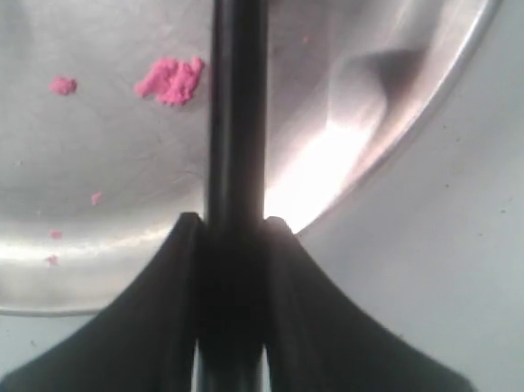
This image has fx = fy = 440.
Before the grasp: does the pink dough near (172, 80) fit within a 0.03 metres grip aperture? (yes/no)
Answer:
yes
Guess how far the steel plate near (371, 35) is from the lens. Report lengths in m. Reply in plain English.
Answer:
From the viewpoint of this photo, the steel plate near (371, 35) is 0.12 metres away.
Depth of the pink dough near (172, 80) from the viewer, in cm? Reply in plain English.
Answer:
The camera sees the pink dough near (172, 80) at a depth of 13 centimetres.
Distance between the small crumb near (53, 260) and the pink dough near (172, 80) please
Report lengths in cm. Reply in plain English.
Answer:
The pink dough near (172, 80) lies at a distance from the small crumb near (53, 260) of about 7 centimetres.
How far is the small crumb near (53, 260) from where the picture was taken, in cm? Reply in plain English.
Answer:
Measured from the camera, the small crumb near (53, 260) is 15 centimetres away.
